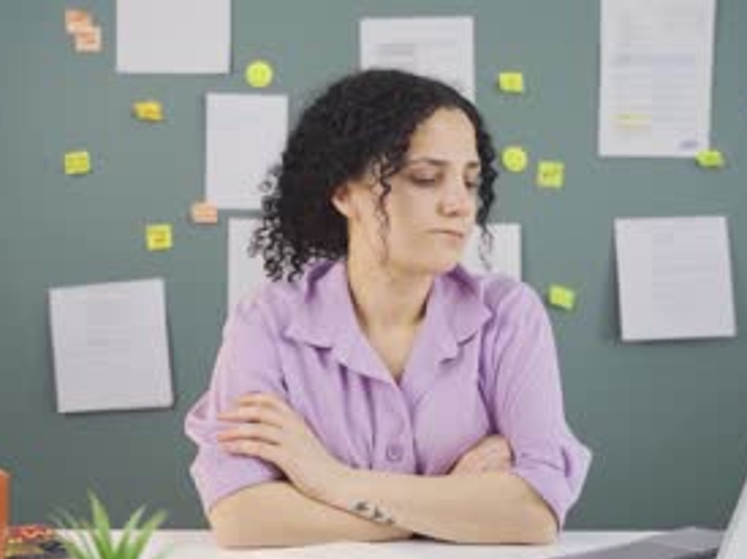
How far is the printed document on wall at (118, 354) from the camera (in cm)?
304.5
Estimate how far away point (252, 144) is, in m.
3.043
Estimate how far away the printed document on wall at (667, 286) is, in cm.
312.3
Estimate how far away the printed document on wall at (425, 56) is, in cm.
306.6
